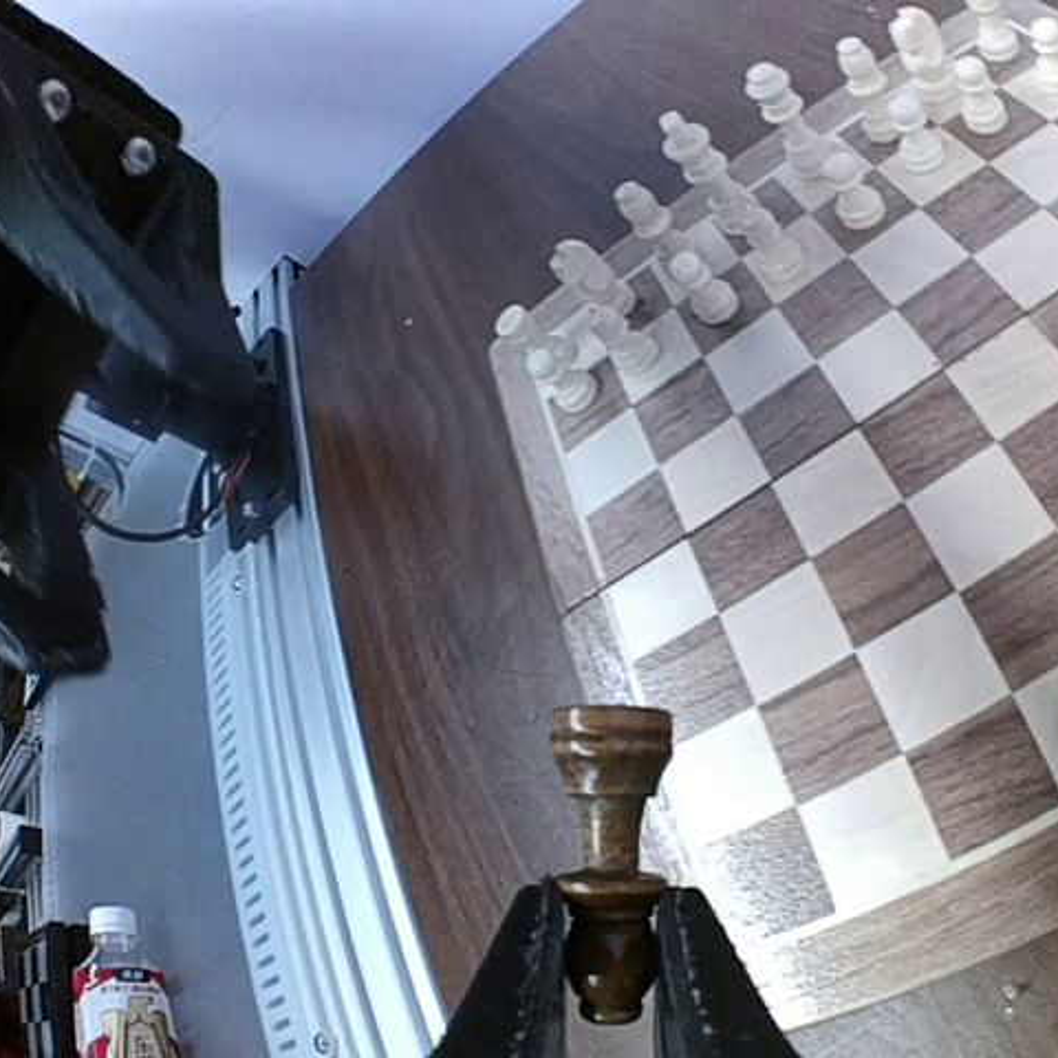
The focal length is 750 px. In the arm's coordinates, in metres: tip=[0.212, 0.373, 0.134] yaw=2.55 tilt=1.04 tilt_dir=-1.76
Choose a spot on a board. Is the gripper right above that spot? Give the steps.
Board: pixel (832, 519)
Going straight down, the gripper lands at: (835, 898)
Offset right in the picture ~ 0.013 m
Offset up in the picture ~ 0.101 m
Picture right, in the arm's axes = (cos(yaw), sin(yaw)) = (cos(2.55), sin(2.55)) = (-0.830, 0.558)
Picture up, in the arm's axes = (-sin(yaw), cos(yaw)) = (-0.558, -0.830)
Move = offset right * picture right + offset up * picture up = 0.013 * (-0.830, 0.558) + 0.101 * (-0.558, -0.830) = (-0.067, -0.077) m
Goal = tip + move = (0.212, 0.373) + (-0.067, -0.077) = (0.145, 0.296) m
Length of the move = sqrt((-0.067)**2 + (-0.077)**2) = 0.102 m
Lined up (within 0.02 m)? 0.102 >= 0.02, so no
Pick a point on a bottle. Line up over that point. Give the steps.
Bottle: pixel (120, 990)
Going straight down, the gripper lands at: (835, 898)
Offset right in the picture ~ -0.385 m
Offset up in the picture ~ -0.077 m
Picture right, in the arm's axes = (cos(yaw), sin(yaw)) = (cos(2.55), sin(2.55)) = (-0.830, 0.558)
Picture up, in the arm's axes = (-sin(yaw), cos(yaw)) = (-0.558, -0.830)
Move = offset right * picture right + offset up * picture up = -0.385 * (-0.830, 0.558) + (-0.077) * (-0.558, -0.830) = (0.363, -0.151) m
Goal = tip + move = (0.212, 0.373) + (0.363, -0.151) = (0.575, 0.222) m
Length of the move = sqrt(0.363**2 + (-0.151)**2) = 0.393 m
Lined up before the move (within 0.02 m)? 0.393 >= 0.02, so no
